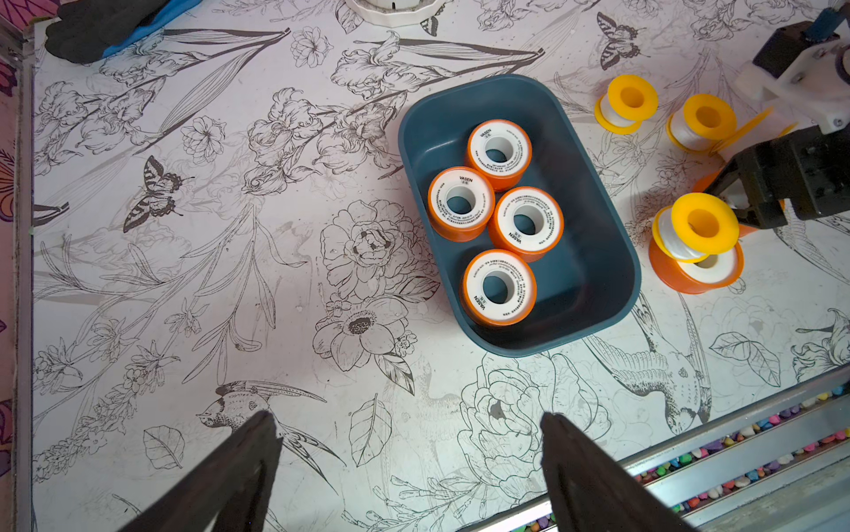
Question: How wide does the yellow spool at pixel <630, 98> measure? A rough figure will do. Write numbers in words.
Answer: five centimetres

Question: How wide does the orange spool at pixel <500, 135> measure? A rough figure will do. Write numbers in words.
Answer: seven centimetres

Question: What is the direct line distance between the orange spool at pixel <500, 135> and the yellow spool at pixel <630, 98>? A rough figure will do. Write numbers in words.
Answer: seventeen centimetres

Question: Depth estimate for the yellow spool at pixel <630, 98>, please. A rough figure will do. Write numbers in words.
Answer: thirty-six centimetres

